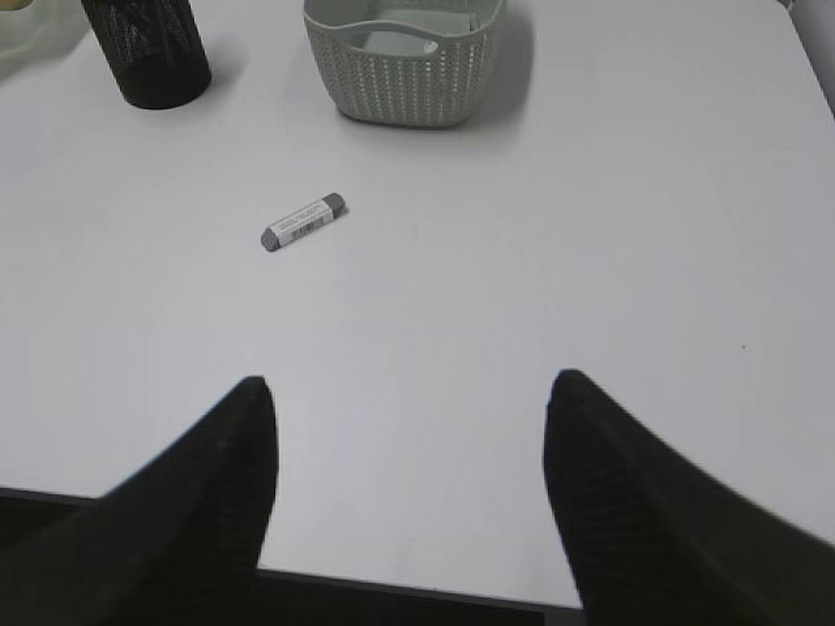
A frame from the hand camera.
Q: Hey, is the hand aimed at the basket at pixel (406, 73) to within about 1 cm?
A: No
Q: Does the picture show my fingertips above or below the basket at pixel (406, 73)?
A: Below
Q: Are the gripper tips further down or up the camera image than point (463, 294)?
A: Down
